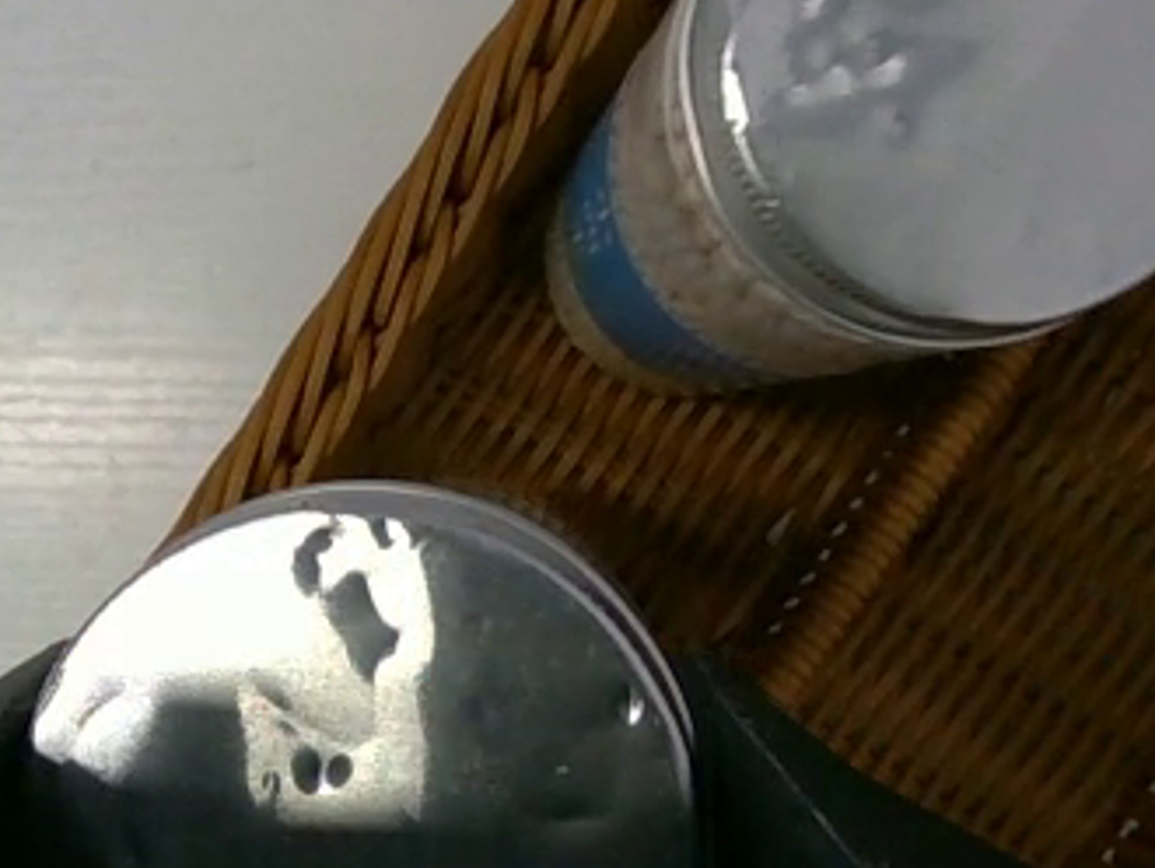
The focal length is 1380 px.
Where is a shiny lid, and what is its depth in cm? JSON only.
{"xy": [369, 827], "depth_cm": 11.2}
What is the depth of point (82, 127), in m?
0.293
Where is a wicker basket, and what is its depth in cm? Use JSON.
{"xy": [1121, 586], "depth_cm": 28.6}
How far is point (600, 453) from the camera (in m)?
0.288
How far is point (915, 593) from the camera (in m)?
0.287
